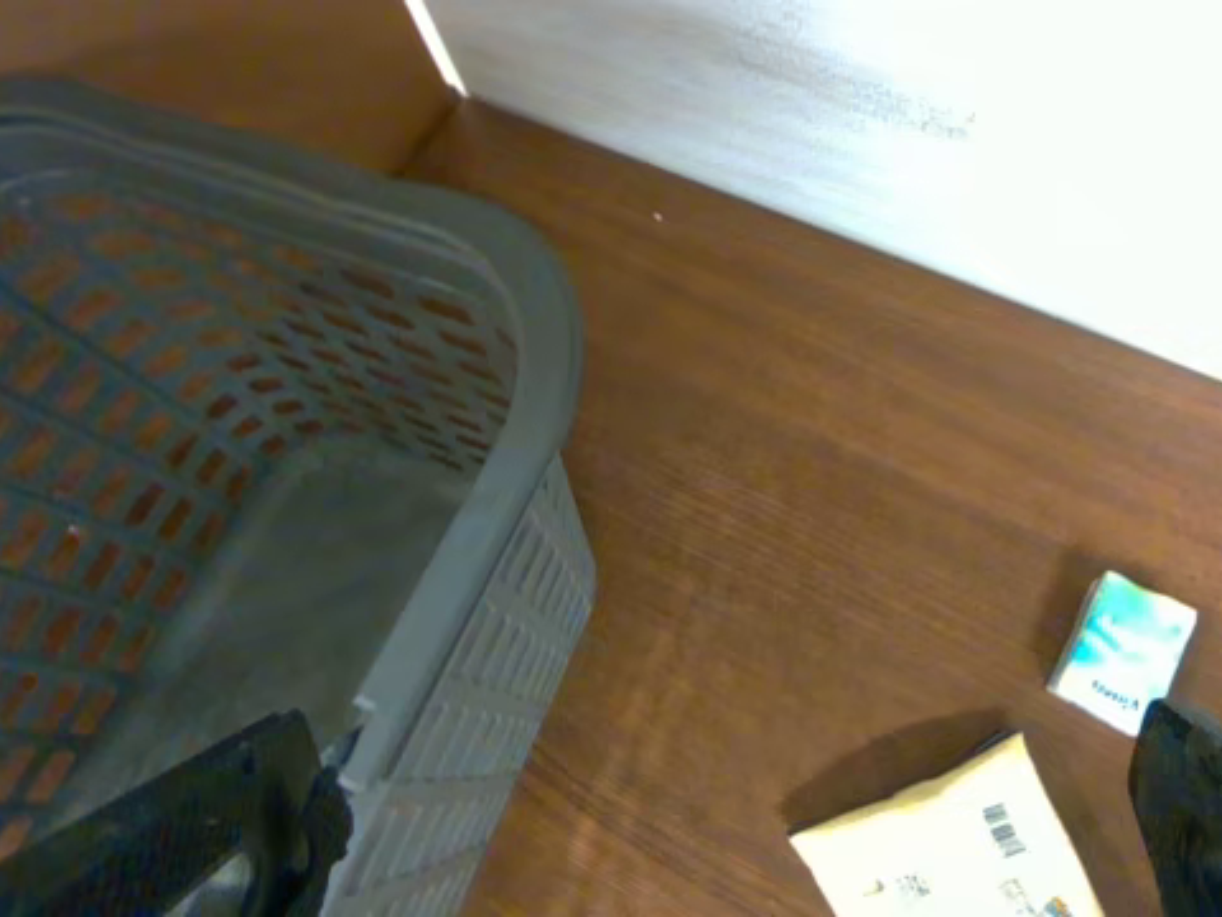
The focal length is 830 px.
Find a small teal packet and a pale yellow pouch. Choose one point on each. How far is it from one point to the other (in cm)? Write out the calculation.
Small teal packet: pixel (1123, 653), depth ≈ 45.3 cm
Pale yellow pouch: pixel (953, 852), depth ≈ 42.1 cm
Difference in the image plane ≈ 13.9 cm
Depth difference = 45.3 - 42.1 = 3.2 cm
Straight-line distance = √(difference in the image plane² + depth difference²) = √(13.9² + 3.2²) = 14.3 cm
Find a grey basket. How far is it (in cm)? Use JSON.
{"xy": [253, 345], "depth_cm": 44.1}
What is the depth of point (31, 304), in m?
0.36
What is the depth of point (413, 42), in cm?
63.4
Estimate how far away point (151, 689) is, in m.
0.48
